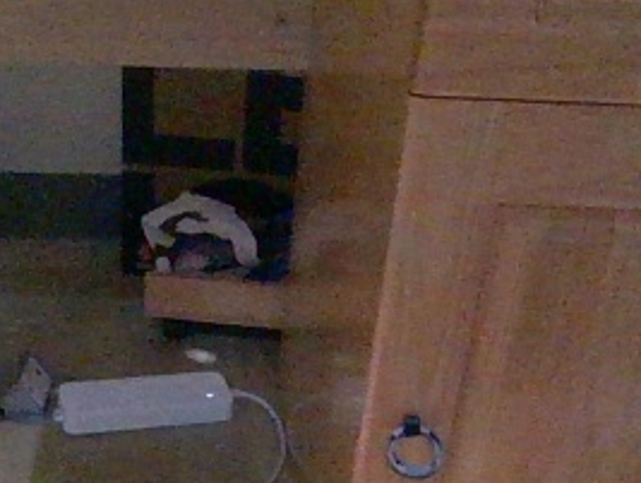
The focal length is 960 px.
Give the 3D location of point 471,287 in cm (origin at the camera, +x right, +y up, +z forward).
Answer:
(9.9, -3.2, 65.7)

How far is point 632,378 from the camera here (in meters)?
0.69

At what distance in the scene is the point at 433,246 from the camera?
644 mm

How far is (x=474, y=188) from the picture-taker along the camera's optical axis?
62.9 centimetres

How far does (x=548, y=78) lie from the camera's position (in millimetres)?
603

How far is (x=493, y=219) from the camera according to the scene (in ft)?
2.10

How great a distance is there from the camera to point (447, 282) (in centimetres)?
65.6

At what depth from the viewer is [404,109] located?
615 mm

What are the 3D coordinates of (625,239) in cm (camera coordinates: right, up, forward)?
(19.4, -0.1, 65.4)

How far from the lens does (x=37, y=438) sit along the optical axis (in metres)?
1.04

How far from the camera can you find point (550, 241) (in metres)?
0.65
